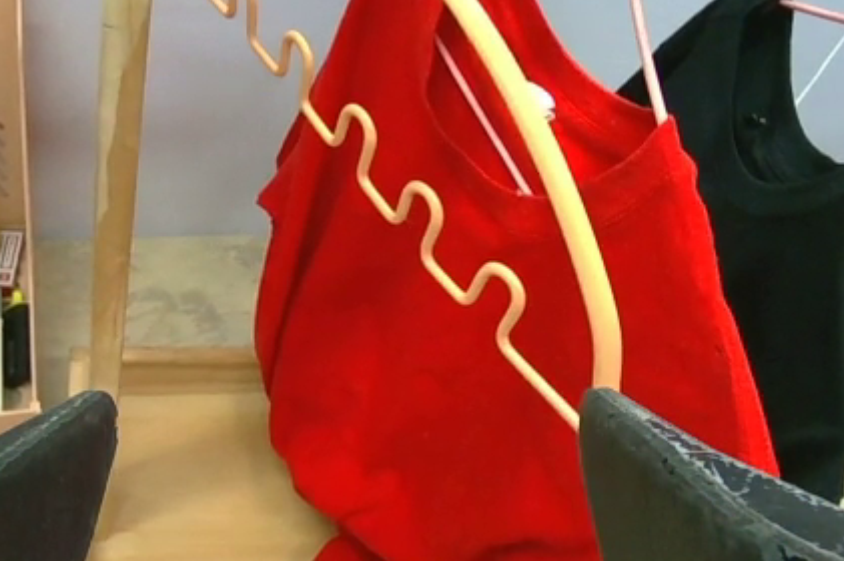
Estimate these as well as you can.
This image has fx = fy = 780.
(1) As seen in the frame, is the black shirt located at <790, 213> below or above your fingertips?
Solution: above
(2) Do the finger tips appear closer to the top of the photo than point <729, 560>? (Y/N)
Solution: Y
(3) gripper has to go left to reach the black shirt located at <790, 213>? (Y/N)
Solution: N
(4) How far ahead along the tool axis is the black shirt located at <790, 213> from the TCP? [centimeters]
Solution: 21.3
